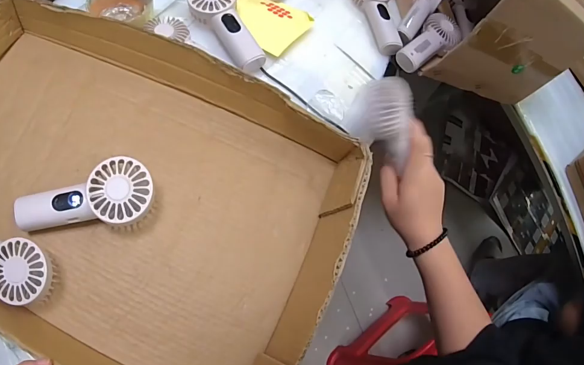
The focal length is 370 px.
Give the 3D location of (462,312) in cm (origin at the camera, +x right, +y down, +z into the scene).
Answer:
(19.6, 14.1, 36.3)

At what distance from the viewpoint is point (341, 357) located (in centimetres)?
103.2

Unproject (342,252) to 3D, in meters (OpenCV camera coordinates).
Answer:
(0.044, 0.059, 0.314)

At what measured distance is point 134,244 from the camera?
1.083ft

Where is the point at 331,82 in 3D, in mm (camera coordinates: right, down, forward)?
(53, -123, 454)

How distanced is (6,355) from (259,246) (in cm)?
28.7

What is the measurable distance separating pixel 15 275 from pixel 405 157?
41.0 centimetres

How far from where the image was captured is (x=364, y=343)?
100.9cm

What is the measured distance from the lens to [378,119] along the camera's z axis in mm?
369

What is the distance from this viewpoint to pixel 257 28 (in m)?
0.44

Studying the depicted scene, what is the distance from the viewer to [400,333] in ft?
3.41

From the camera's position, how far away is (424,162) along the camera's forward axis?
0.40m

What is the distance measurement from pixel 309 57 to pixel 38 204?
1.192 ft

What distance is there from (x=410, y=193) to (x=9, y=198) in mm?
434

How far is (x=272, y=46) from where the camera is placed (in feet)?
1.42

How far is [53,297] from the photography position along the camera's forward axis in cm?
28.7
